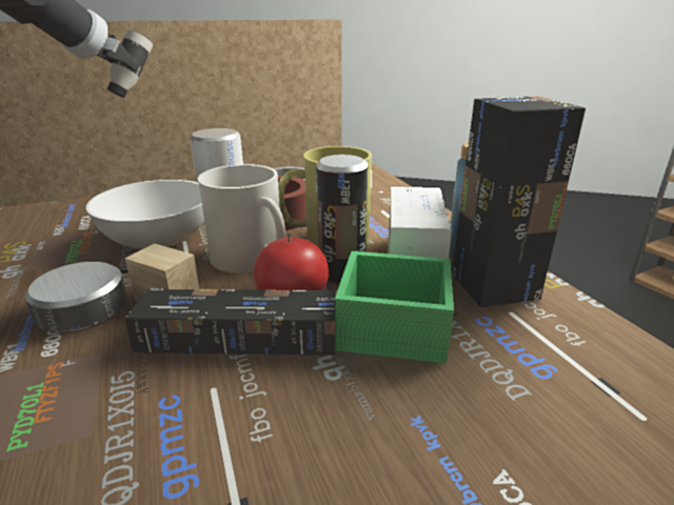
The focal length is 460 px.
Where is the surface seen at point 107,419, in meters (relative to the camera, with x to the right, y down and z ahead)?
(-0.170, 0.124, 0.339)

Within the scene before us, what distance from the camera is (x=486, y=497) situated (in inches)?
11.11

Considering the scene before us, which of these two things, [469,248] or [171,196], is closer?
[469,248]

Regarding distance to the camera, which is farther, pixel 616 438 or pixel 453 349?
pixel 453 349

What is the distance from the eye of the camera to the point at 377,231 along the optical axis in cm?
63.3

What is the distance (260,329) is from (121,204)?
0.36 m

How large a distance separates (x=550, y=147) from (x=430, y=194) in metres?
0.17

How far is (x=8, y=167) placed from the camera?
886 millimetres

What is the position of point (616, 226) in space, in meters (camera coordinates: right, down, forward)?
(1.404, -0.130, 2.297)

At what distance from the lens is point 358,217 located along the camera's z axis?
0.47 meters

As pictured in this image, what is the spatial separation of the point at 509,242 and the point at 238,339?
26.7 cm

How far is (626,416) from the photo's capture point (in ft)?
1.11

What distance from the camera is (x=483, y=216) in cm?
44.1

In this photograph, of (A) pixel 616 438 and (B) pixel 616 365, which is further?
(B) pixel 616 365

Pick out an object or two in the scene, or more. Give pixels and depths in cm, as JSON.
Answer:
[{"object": "block", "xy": [161, 269], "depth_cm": 43.6}, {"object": "box", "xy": [234, 322], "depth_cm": 38.7}, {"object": "can", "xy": [76, 297], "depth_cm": 42.3}]

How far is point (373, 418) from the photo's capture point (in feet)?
1.11

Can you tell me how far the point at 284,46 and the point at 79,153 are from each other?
47.4 centimetres

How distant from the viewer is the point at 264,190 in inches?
19.81
